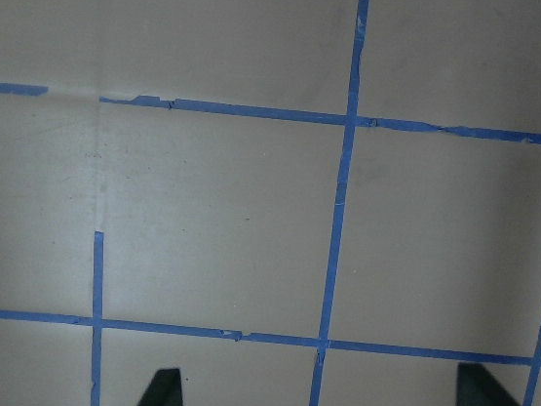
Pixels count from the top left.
**Question:** Give me the range from the camera to the spot at [504, 116]. [cm] A rough figure will do. Leave out the unit.
**Answer:** 45

**Question:** What is the distance between the camera and the spot at [487, 310], in cm? A rough figure will do. Leave out the unit.
**Answer:** 48

**Question:** Where along the depth axis is the spot at [431, 235], counting from the camera, in cm? A rough figure will do. Leave out the unit.
**Answer:** 47

**Question:** The spot at [88, 264] and the spot at [521, 104]: distance, in cm? A rough figure will do. Leave out the unit.
**Answer:** 47

**Question:** I'd like the distance from the camera to the spot at [332, 146]. [cm] A rough figure will do. Leave out the unit.
**Answer:** 46

